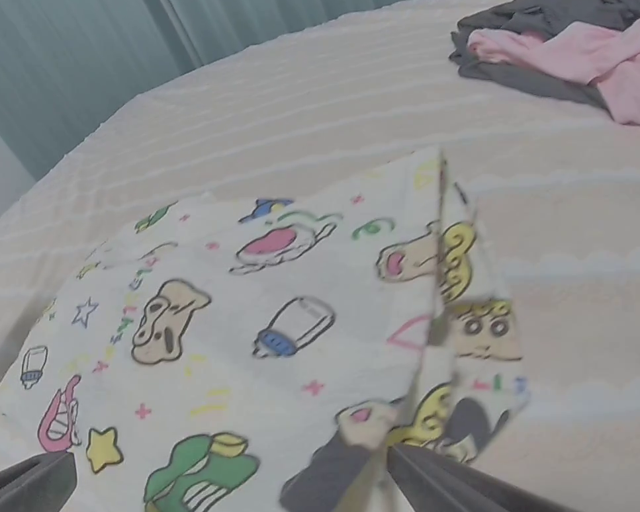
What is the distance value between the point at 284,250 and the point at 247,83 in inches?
24.84

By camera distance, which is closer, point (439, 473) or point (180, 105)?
point (439, 473)

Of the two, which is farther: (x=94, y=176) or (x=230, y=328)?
(x=94, y=176)

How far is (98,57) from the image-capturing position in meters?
1.360

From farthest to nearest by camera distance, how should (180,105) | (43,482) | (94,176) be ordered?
(180,105) > (94,176) > (43,482)

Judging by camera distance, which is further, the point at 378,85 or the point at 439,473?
the point at 378,85

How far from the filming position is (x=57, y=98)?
4.909 ft

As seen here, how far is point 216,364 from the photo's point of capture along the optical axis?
0.440 ft

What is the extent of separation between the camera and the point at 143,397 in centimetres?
13.1

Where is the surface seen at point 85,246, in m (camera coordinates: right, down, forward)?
(-0.278, -0.016, 0.347)

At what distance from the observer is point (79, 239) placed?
369mm

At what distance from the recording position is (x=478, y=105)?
13.05 inches

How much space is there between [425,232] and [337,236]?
0.046 m

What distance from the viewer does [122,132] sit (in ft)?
2.577

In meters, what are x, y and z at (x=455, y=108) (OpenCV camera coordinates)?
(0.140, -0.146, 0.337)

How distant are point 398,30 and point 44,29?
1781 millimetres

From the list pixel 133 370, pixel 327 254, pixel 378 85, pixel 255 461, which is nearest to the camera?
pixel 255 461

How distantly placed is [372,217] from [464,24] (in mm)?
466

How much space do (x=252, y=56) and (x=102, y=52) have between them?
1.029 metres

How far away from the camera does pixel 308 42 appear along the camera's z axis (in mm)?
846

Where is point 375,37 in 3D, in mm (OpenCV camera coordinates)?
(137, -454, 677)

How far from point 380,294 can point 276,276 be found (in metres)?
0.051

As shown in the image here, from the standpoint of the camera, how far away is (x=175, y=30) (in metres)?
1.312
